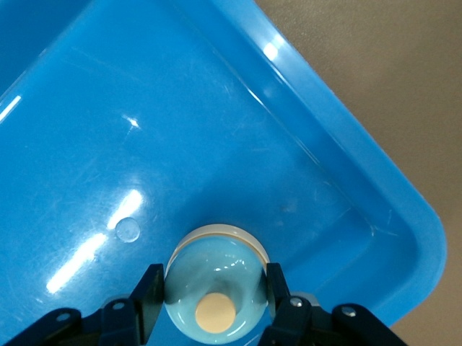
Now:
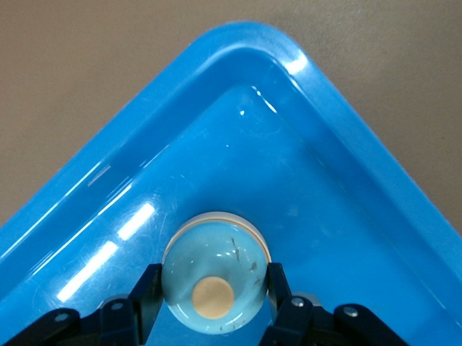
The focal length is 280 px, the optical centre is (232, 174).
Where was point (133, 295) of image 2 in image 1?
on the gripper
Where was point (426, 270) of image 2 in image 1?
[328, 162]
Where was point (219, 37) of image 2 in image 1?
out of view
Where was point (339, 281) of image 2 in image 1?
[244, 182]
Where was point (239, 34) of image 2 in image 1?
out of view
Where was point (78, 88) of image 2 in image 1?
out of view
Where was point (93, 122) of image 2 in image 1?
out of view
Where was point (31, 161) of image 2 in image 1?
out of view
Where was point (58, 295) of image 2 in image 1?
out of view
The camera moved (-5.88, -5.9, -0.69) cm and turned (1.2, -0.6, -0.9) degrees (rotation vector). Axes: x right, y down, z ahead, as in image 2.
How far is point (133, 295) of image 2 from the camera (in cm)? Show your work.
Match in image 1: it moves with the camera, so can't triangulate
Estimated depth: about 12.3 cm
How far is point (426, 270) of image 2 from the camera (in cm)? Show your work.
Match in image 1: (328, 162)
Lens distortion: small
Without the rotation = (328, 162) rotated by (-1.2, 0.6, 0.9) degrees = (331, 169)
Parallax in y = 169 - 270 = -101 px
Pixels from centre = 169 - 174 = -5 px
Depth = (focal length * move down - pixels from centre * move ahead) / parallax = (280 * (-5.9) - (-5) * (-0.69)) / (-101) = (-1652 - 3.45) / (-101) = -1655.45 / (-101) = 16.4 cm
